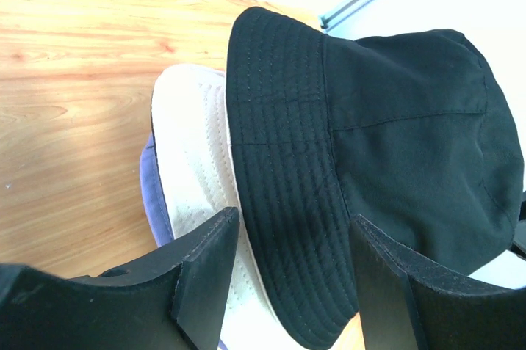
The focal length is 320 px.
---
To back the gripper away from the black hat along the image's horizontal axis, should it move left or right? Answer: Left.
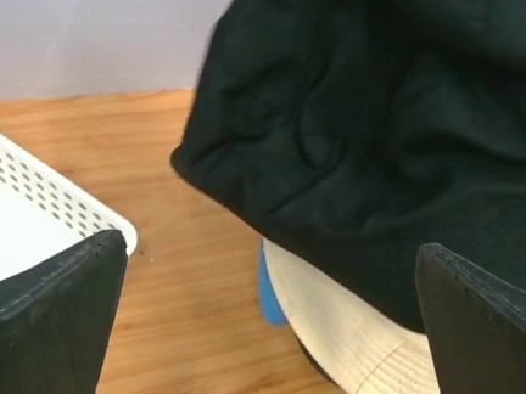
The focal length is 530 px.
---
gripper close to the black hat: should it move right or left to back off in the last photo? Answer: Left.
